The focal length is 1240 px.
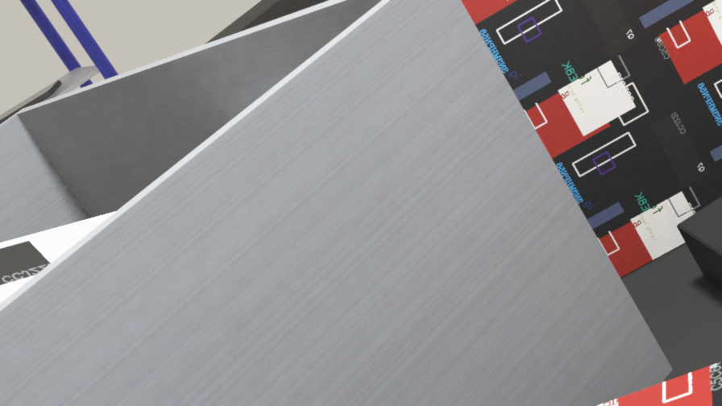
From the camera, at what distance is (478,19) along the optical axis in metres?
0.49

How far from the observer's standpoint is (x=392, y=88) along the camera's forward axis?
0.39 metres

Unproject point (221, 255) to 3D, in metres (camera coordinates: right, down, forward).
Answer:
(-0.039, 0.015, 0.349)

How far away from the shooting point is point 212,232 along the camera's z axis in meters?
0.35

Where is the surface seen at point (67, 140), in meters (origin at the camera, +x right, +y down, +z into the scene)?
(-0.163, -0.035, 0.691)

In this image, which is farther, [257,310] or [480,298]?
[480,298]

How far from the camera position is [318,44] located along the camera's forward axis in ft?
1.51

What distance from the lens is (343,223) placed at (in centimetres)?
37.2

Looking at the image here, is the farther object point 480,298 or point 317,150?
point 480,298

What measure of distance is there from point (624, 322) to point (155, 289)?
7.02 inches

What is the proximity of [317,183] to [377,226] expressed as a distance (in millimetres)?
25

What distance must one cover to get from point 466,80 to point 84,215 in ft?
1.29

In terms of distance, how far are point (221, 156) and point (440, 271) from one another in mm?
84

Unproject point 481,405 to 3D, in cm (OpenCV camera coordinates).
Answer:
(3.9, 6.5, 39.8)

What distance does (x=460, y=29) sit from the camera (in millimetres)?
402

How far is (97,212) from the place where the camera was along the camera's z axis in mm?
727

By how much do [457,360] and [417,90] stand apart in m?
0.09

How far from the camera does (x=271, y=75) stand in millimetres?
497

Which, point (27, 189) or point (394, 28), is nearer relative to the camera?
point (394, 28)

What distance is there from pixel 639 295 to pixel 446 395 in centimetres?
14.7

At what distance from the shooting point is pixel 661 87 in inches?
19.69

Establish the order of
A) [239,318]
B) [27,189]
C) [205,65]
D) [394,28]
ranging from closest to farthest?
[239,318], [394,28], [205,65], [27,189]

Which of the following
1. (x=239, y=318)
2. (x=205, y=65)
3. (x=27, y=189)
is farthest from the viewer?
(x=27, y=189)
